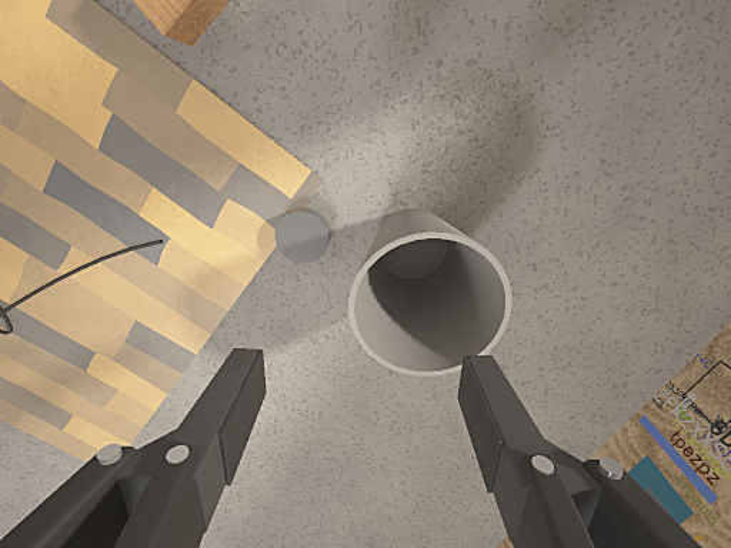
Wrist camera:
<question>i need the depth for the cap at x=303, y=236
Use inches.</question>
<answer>10.5 inches.</answer>
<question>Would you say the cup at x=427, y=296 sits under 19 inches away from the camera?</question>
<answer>Yes.</answer>
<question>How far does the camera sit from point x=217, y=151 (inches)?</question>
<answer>10.1 inches.</answer>
